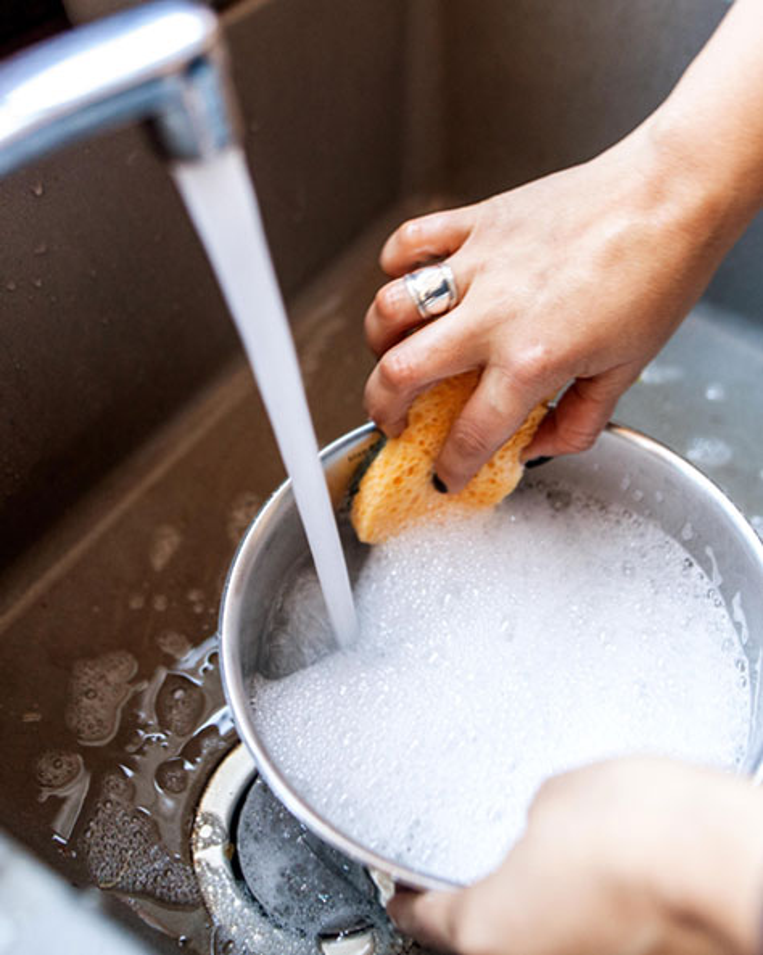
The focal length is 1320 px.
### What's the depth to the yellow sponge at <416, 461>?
Around 52.0 cm.

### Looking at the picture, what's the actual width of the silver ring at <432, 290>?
About 1.9 cm across.

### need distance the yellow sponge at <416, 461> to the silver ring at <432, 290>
I get 7.0 cm.

